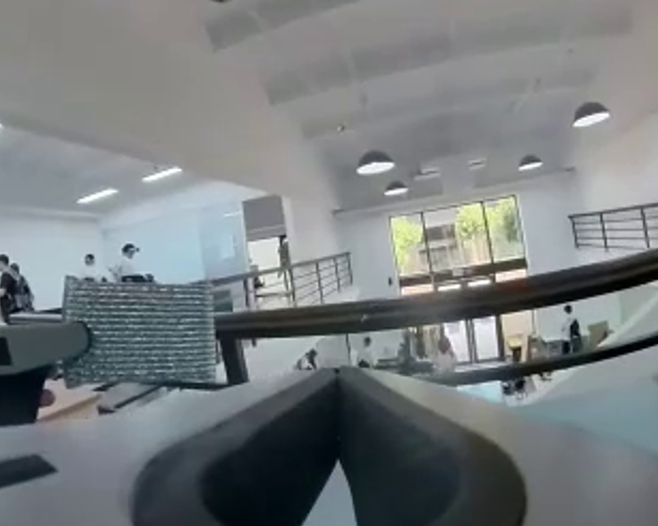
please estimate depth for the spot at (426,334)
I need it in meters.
around 7.736 meters
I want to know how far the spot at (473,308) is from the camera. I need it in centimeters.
around 75.7 centimeters
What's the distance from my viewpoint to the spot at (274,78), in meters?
around 4.080 meters
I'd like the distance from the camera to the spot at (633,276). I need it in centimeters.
around 63.0 centimeters
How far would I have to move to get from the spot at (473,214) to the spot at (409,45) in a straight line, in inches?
around 157.0 inches
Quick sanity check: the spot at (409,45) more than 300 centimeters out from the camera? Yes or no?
yes
